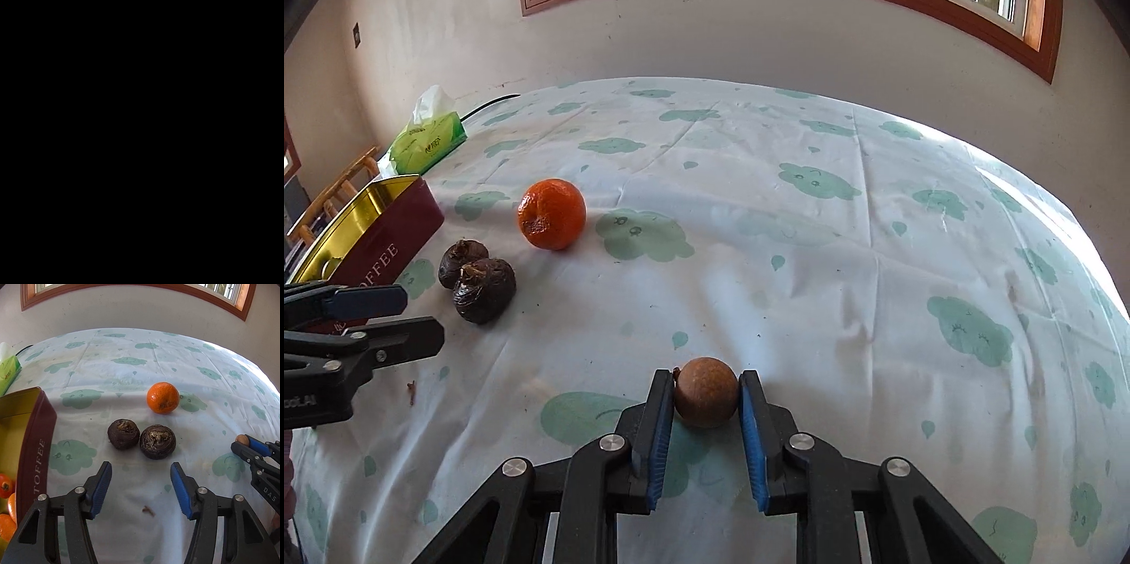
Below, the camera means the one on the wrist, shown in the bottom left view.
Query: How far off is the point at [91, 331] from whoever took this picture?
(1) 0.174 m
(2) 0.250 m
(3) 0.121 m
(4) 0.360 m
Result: 4
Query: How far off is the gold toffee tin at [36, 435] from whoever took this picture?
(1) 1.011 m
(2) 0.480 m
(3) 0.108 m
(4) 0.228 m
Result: 3
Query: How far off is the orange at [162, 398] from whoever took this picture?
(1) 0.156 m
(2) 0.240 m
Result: 1
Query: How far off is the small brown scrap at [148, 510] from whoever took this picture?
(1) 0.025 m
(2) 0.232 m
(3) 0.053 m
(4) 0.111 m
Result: 4
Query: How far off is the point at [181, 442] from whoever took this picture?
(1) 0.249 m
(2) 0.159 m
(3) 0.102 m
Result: 2
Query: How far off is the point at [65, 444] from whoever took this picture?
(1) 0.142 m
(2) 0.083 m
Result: 1
